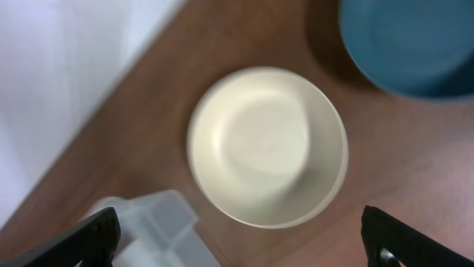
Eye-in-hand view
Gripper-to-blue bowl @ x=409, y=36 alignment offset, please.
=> right 0.221 metres, up 0.056 metres
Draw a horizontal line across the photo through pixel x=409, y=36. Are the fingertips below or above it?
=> below
